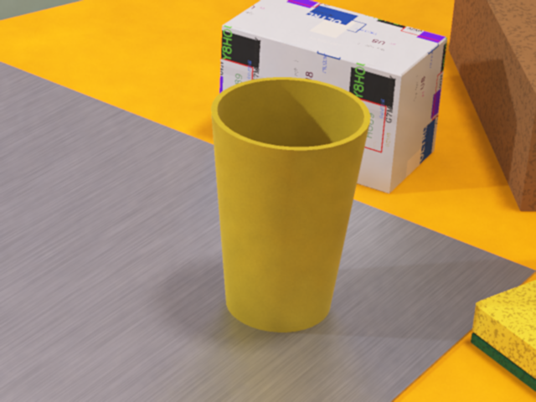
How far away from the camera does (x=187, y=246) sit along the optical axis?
87.9 centimetres

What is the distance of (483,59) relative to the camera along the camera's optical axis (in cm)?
101.8

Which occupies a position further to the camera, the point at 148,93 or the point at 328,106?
the point at 148,93

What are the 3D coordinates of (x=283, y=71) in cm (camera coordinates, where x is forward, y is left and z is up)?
(94.3, -0.9, 7.5)

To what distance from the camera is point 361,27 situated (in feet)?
3.142

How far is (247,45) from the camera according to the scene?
948mm

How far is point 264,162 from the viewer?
756 millimetres

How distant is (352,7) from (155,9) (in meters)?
0.141

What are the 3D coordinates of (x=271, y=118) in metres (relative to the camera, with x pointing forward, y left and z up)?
(0.820, -0.002, 0.041)

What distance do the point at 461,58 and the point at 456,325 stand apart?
29.8 centimetres

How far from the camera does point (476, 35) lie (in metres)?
1.036

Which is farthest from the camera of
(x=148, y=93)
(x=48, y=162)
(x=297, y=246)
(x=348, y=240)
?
(x=148, y=93)

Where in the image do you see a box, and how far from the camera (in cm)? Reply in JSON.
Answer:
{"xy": [353, 64], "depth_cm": 91.7}

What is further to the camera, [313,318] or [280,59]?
[280,59]

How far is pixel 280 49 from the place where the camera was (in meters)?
0.937

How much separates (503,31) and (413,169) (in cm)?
9.8

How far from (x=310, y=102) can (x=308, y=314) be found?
0.105 meters

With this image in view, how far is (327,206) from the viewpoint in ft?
2.543
